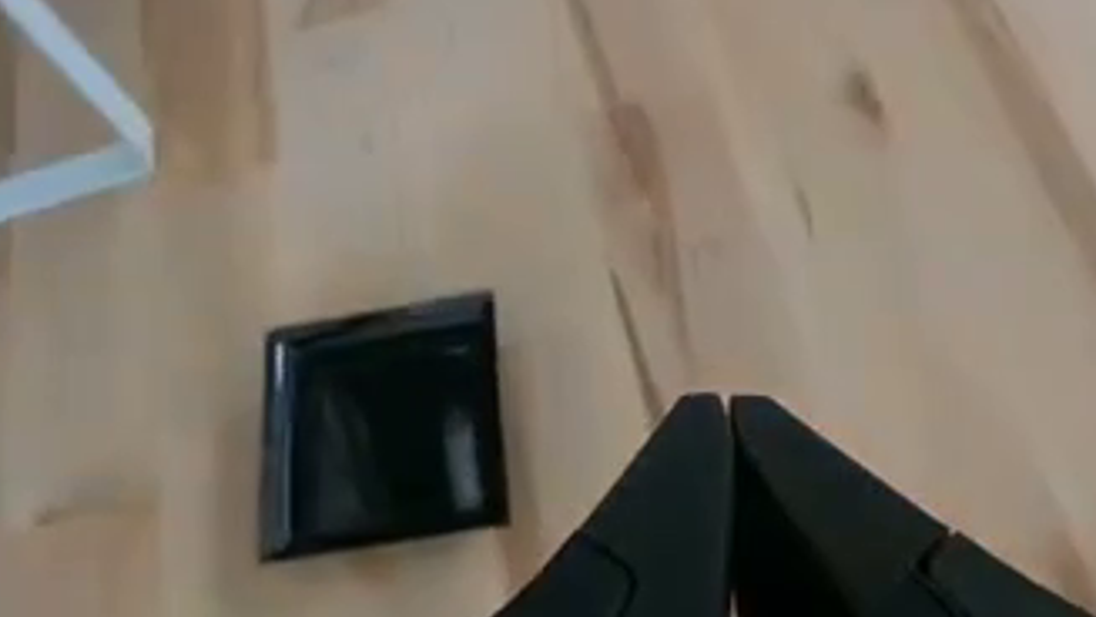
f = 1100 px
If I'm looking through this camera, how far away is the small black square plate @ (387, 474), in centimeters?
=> 27.0
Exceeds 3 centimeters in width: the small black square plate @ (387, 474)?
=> Yes
